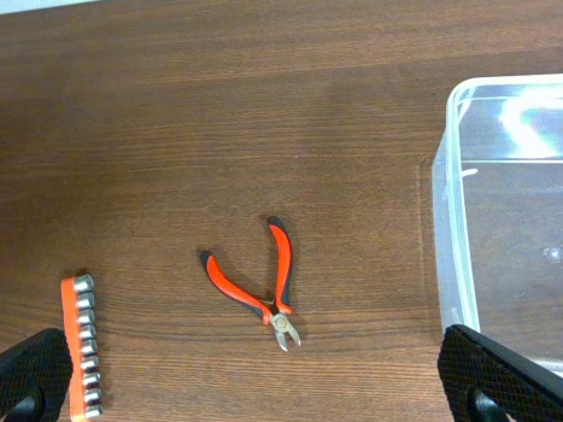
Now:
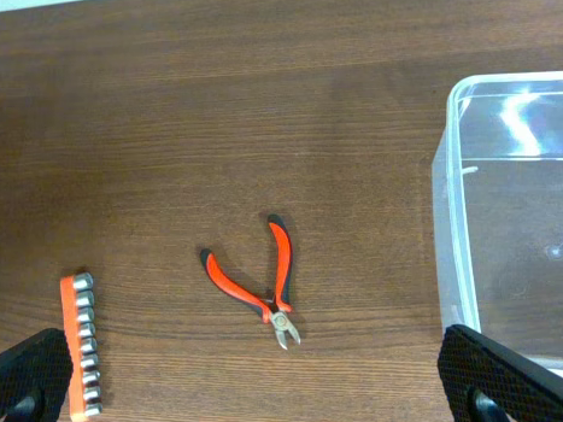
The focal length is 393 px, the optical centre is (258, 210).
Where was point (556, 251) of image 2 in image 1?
[555, 253]
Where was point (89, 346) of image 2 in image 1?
[90, 348]
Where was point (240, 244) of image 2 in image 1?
[240, 246]
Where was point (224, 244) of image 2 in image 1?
[225, 246]
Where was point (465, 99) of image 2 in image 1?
[465, 101]
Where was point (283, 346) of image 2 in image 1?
[283, 348]
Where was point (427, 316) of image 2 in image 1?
[426, 318]
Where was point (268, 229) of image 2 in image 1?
[268, 231]
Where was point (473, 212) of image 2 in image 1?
[472, 214]
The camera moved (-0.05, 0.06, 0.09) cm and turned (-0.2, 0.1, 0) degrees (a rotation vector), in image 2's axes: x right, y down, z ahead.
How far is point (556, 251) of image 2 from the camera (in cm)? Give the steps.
Match in image 1: (555, 253)
Lens distortion: small
With the camera's turn undone = (555, 253) rotated by (0.2, -0.1, 0) degrees = (554, 252)
Shift in x = 554 - 556 = -2 px, too small to triangulate
Depth by eye ≈ 30.2 cm
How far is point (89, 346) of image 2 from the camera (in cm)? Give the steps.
Match in image 1: (90, 348)
Lens distortion: small
With the camera's turn undone = (90, 348) rotated by (0.2, -0.1, 0) degrees = (89, 347)
Shift in y = 347 - 346 = 1 px, too small to triangulate
Depth by eye ≈ 33.2 cm
